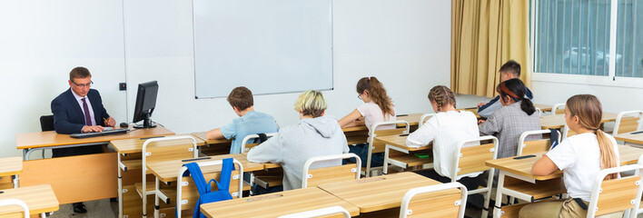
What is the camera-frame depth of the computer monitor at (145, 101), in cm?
458.6
